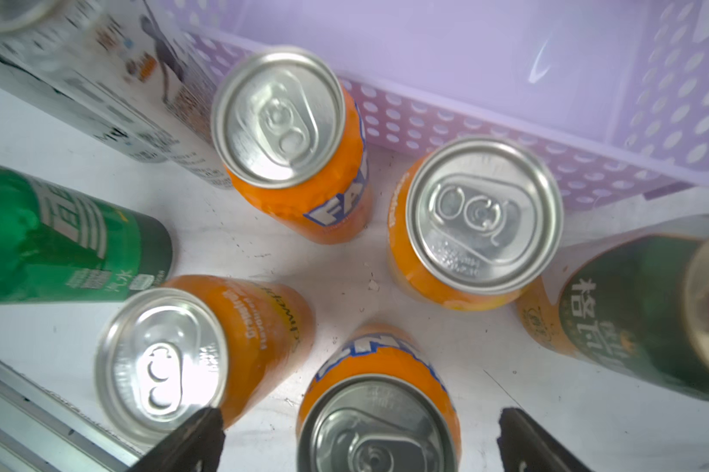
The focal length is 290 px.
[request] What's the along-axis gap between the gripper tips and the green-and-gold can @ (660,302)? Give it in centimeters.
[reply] ~2.3 centimeters.
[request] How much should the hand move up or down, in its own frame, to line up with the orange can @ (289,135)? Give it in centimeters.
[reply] Up by 7.7 centimeters.
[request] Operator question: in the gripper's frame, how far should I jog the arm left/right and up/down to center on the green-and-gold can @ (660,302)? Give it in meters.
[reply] Right by 0.104 meters and up by 0.030 meters.
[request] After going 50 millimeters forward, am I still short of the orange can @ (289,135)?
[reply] Yes.
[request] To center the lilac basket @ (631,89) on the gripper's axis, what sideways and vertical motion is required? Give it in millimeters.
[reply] Right by 193 millimeters and up by 97 millimeters.
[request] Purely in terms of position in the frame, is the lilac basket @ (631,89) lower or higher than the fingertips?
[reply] Higher.
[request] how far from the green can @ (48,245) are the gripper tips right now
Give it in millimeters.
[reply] ~175 millimeters.
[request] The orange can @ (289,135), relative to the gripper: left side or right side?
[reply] Left.
